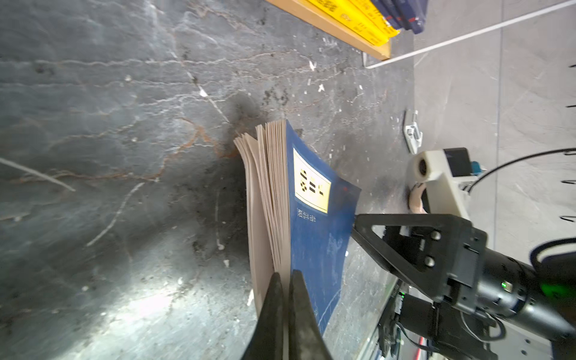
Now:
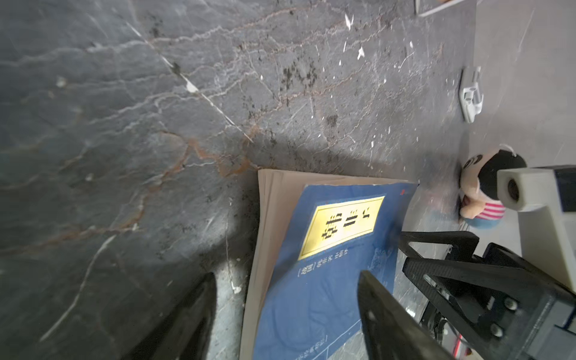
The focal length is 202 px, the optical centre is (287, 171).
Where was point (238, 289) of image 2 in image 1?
[222, 246]
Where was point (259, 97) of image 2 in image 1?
[247, 106]
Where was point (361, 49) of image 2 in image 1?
[321, 85]
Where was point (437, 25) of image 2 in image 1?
[381, 76]
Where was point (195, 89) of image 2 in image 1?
[206, 95]
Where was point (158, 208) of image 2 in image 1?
[173, 169]
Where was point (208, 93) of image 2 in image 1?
[213, 98]
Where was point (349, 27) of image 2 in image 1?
[313, 69]
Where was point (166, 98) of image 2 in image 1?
[187, 97]
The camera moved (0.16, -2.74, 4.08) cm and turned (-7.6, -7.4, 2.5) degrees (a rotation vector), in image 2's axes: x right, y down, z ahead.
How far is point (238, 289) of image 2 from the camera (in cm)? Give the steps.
Match in image 1: (222, 246)
Lens distortion: small, but non-square pixels can throw off triangulation
Depth by eye ≈ 10.6 cm
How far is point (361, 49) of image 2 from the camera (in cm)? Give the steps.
Match in image 1: (321, 85)
Lens distortion: small, but non-square pixels can throw off triangulation
Depth by eye ≈ 16.4 cm
